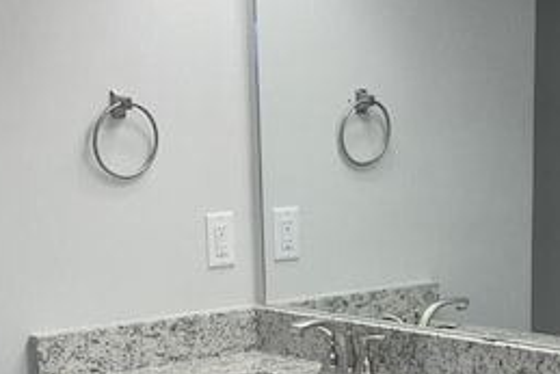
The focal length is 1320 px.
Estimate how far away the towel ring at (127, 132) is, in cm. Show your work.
Edges: (119, 92), (119, 186)
Real span ≈ 18.6 cm
Span in the image = 186 − 92 = 94 px
Distance from the camera = focal length × real span ÷ span in the image = 1320 × 18.6 ÷ 94 = 261.2 cm
